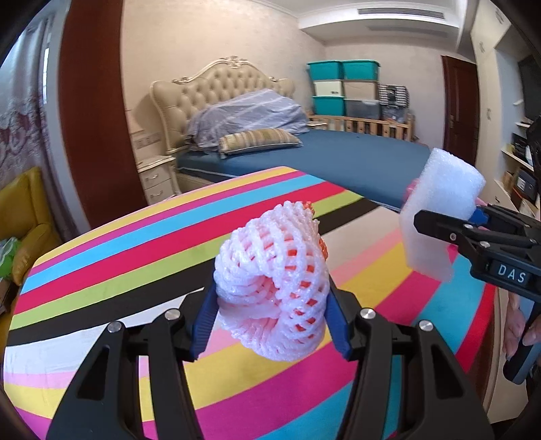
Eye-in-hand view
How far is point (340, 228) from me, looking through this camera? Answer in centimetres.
30.6 cm.
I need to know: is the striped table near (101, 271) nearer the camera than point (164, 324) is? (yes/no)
No.
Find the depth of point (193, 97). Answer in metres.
1.722 m.
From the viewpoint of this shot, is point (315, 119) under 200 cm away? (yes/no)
No.
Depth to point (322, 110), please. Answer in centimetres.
319.0 cm.
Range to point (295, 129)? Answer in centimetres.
201.1 cm.
